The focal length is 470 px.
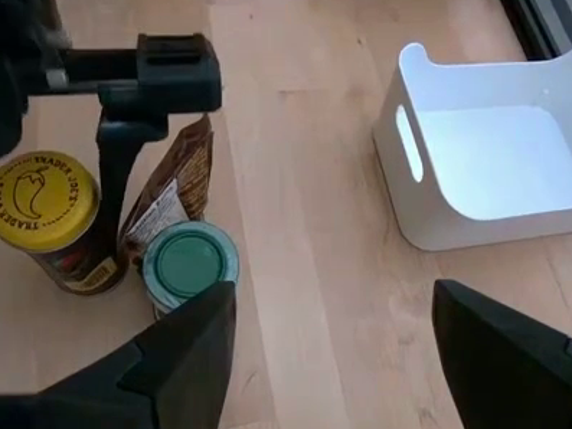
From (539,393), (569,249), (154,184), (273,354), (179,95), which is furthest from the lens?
(569,249)

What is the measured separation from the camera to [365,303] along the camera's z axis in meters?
0.332

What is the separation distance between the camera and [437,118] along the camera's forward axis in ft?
1.319

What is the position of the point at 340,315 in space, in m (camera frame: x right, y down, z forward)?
(0.038, 0.071, 0.326)

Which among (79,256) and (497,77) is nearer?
(79,256)

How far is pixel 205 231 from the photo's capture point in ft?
0.730

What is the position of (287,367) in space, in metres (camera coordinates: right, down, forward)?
(0.001, 0.101, 0.307)

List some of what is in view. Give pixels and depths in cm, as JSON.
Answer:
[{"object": "white tray", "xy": [545, 140], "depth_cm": 40.8}]

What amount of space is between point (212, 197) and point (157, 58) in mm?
161

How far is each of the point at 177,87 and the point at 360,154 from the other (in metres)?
0.216

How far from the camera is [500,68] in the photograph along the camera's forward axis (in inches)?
14.43

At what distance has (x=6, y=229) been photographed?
211mm

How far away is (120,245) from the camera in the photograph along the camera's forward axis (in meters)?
0.275

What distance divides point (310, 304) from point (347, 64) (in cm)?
22.0

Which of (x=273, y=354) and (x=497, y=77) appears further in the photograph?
(x=497, y=77)

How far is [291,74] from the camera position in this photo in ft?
1.321

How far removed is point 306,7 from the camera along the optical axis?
436 millimetres

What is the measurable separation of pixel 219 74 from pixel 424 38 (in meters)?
0.311
